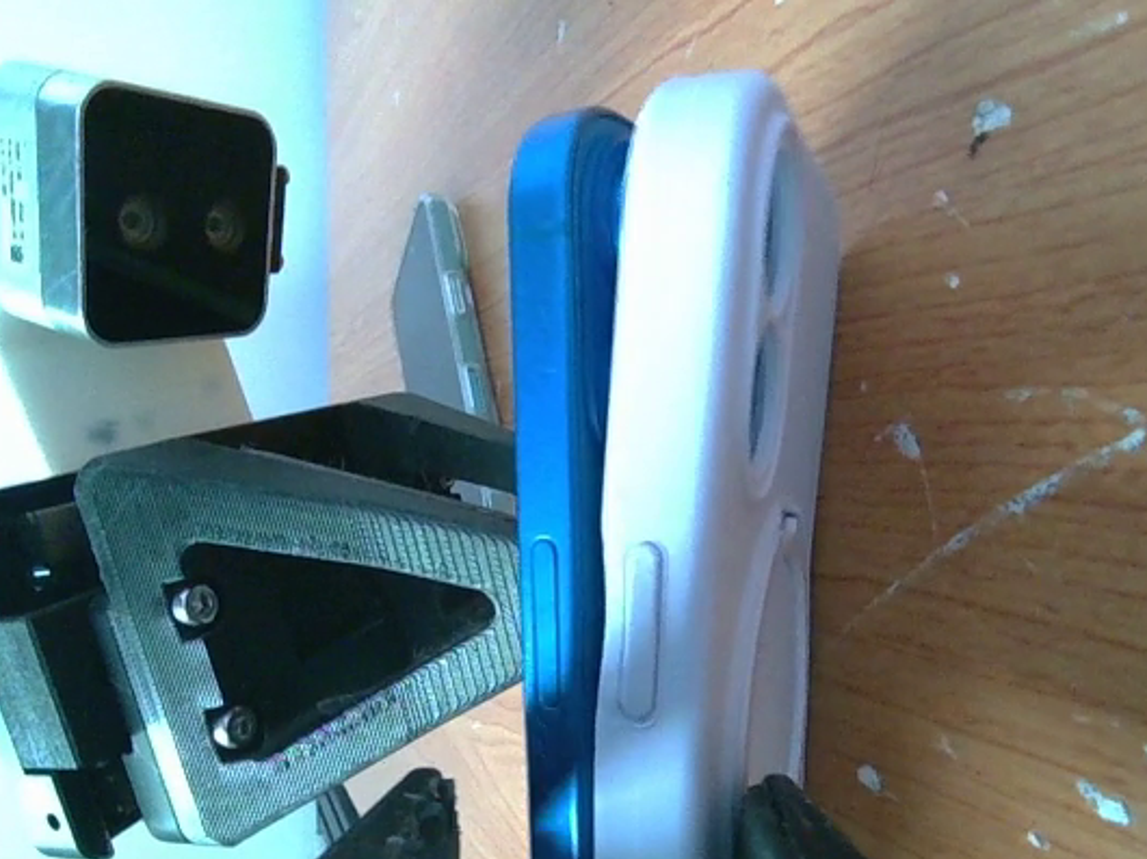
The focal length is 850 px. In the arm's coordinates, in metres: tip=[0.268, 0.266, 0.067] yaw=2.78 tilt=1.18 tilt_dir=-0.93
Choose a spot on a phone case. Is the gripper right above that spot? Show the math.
Phone case: at (570, 163)
Going straight down, the gripper lands at: (975, 745)
Error right in the picture ≈ 0.016 m (as if seen from straight overhead; perspective puts the point's pixel left of the landing spot)
Error up in the picture ≈ 0.065 m
Picture right, in the arm's axes = (cos(yaw), sin(yaw)) = (cos(2.78), sin(2.78)) = (-0.935, 0.354)
Picture up, in the arm's axes = (-sin(yaw), cos(yaw)) = (-0.354, -0.935)
Move = error right · picture right + error up · picture up = 0.016 · (-0.935, 0.354) + 0.065 · (-0.354, -0.935) = (-0.038, -0.055) m
New position = tip + move = (0.268, 0.266) + (-0.038, -0.055) = (0.230, 0.211) m
Length of the move = √((-0.038)² + (-0.055)²) = 0.067 m
Lined up (within 0.02 m)? 0.067 ≥ 0.02, so no
